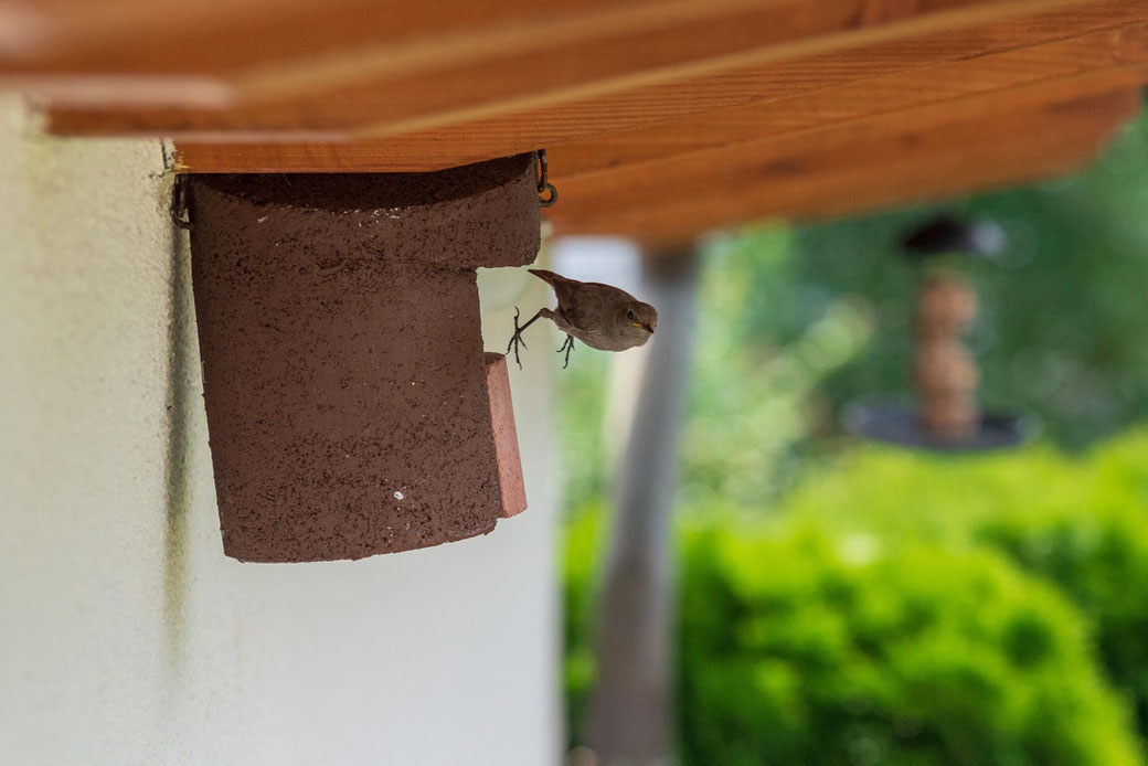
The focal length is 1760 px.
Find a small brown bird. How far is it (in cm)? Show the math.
Position in the image: (592, 316)
Edge pixels: (514, 311), (657, 320)
Size in pixels = √((657 − 514)² + (320 − 311)²) = 143 px
Physical size ≈ 8.5 cm
Distance from the camera = focal length × physical size / size in pixels = 1760 × 8.5 / 143 = 104.6 cm
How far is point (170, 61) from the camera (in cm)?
70.3
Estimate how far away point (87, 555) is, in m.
0.90
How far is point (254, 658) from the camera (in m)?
1.12
